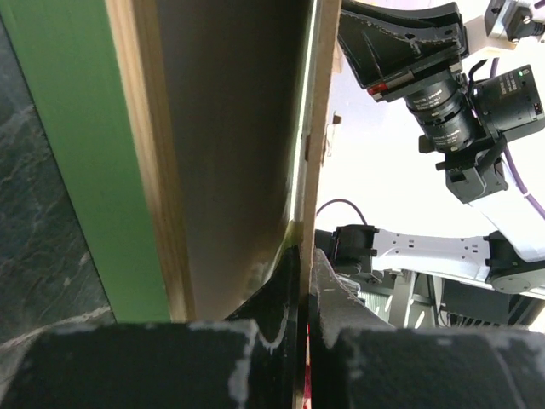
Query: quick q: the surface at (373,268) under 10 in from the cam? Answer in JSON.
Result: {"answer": false}
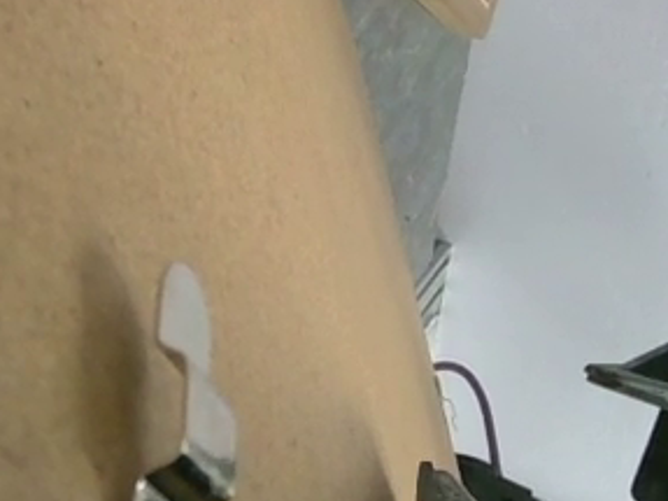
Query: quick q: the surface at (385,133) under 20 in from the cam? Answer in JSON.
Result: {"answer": false}
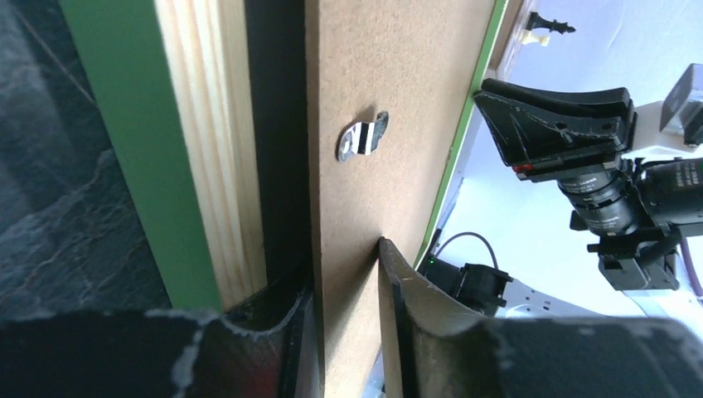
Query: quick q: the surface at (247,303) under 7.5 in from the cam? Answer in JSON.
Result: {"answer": true}
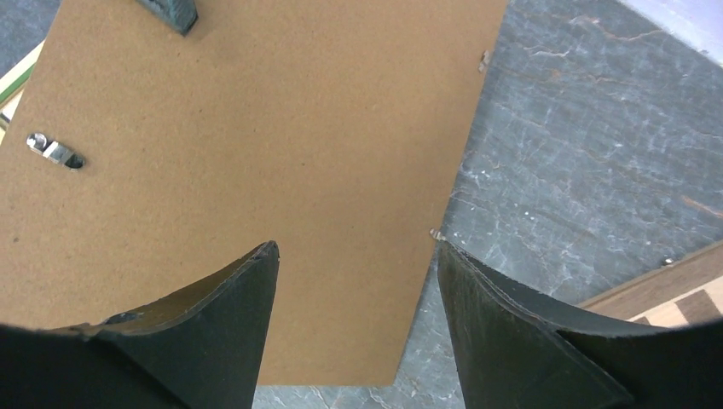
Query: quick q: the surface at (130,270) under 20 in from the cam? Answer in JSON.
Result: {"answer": true}
